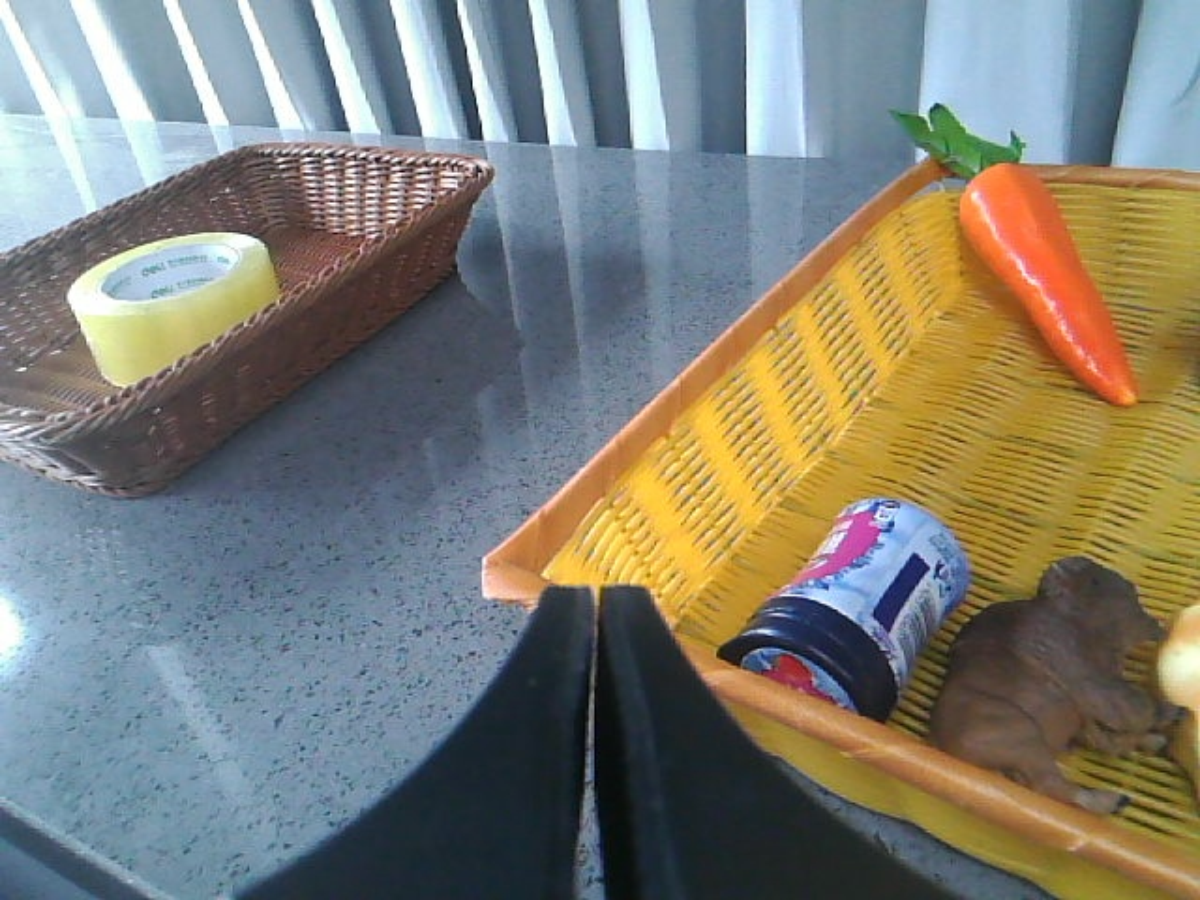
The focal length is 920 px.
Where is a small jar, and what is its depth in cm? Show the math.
Location: (854, 602)
Endpoints: (802, 570), (924, 647)
Apparent size = sqrt((924 - 802)**2 + (647 - 570)**2) = 144 px
Actual size ~ 4.2 cm
Distance from the camera = focal length * actual size / apparent size = 920 * 4.2 / 144 = 26.8 cm
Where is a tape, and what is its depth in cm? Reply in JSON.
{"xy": [171, 304], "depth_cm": 51.4}
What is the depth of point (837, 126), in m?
0.748
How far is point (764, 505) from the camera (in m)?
0.383
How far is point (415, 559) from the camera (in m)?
0.406
